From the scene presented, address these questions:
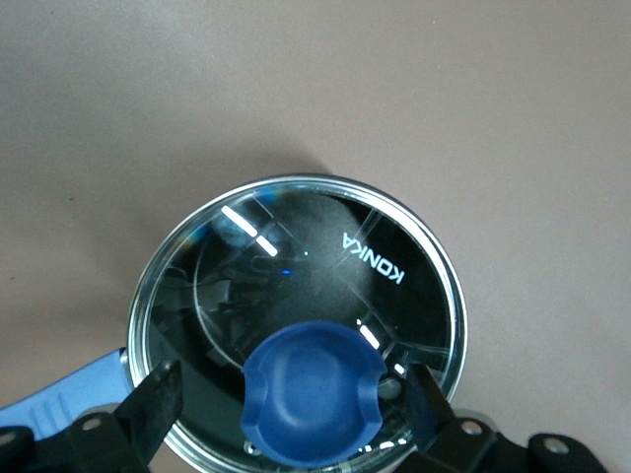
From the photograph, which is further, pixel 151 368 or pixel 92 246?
pixel 92 246

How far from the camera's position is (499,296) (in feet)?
0.970

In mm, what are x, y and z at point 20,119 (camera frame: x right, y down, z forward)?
(-189, -77, 240)

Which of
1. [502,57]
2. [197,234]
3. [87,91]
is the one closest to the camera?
[197,234]

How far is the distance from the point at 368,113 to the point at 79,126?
7.45 inches

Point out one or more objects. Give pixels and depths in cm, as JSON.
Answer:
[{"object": "blue knob", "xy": [314, 395], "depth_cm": 15.3}, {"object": "blue handle", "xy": [58, 406], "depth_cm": 18.7}]

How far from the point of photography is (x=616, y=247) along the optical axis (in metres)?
0.299

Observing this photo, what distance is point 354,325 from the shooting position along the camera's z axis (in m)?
0.243

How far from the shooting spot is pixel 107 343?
0.886ft

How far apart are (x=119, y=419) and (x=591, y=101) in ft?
1.122

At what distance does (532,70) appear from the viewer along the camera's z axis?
268 mm

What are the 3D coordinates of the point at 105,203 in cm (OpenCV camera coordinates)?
(-14.3, -2.5, 25.4)

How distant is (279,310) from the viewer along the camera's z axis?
0.245 meters

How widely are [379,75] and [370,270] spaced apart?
133 millimetres

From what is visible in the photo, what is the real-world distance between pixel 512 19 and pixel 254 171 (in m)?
0.206

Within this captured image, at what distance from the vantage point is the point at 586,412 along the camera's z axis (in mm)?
324

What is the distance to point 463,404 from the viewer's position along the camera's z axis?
0.310 m

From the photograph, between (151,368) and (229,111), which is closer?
(151,368)
